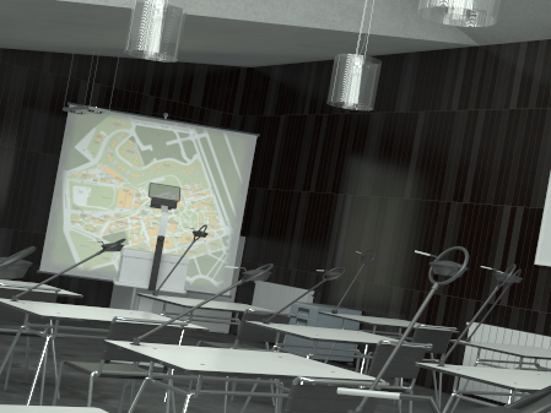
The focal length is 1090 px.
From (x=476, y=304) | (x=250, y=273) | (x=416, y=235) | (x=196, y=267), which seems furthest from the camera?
(x=196, y=267)

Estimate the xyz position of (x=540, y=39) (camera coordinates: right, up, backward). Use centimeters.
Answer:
(235, 148, -957)

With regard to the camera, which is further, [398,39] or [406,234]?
[406,234]

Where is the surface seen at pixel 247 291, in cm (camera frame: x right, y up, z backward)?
(-33, -99, -1275)

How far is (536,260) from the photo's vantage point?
9.08 m

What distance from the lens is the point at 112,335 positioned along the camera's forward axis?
5051 millimetres

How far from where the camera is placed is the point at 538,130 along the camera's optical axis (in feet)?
30.8

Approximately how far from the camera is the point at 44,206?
1219cm

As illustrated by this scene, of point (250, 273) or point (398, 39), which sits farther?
point (398, 39)

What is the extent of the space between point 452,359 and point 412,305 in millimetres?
768

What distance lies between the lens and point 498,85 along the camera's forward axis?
32.5 ft

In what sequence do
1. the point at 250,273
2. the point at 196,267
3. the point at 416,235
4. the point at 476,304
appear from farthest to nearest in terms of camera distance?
the point at 196,267 > the point at 416,235 > the point at 476,304 > the point at 250,273

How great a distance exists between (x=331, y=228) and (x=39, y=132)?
3.37m

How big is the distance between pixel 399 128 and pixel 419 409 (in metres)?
3.49

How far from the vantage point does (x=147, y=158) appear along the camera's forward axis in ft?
38.4

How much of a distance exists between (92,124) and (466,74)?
3986 millimetres

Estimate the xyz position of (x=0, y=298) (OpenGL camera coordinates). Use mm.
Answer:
(-1396, -471, -5635)

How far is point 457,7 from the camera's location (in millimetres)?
4823

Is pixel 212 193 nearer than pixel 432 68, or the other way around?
pixel 432 68

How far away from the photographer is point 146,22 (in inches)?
282

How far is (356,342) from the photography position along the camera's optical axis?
19.8 feet

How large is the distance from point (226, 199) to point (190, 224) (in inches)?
18.7

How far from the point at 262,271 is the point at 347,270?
692 centimetres
